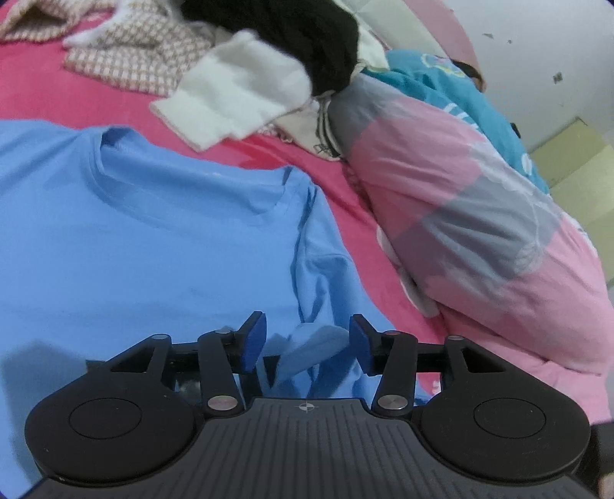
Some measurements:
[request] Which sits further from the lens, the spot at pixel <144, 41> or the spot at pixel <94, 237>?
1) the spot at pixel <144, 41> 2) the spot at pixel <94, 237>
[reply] 1
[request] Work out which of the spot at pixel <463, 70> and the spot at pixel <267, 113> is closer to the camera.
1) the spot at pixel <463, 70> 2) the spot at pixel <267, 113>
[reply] 2
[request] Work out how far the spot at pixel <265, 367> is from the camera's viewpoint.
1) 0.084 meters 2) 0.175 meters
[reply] 2
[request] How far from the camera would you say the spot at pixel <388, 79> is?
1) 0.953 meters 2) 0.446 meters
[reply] 2
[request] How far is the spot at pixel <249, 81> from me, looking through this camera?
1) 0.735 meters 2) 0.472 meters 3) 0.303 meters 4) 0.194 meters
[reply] 3
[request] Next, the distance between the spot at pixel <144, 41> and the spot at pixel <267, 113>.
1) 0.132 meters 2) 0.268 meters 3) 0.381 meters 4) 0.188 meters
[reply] 4
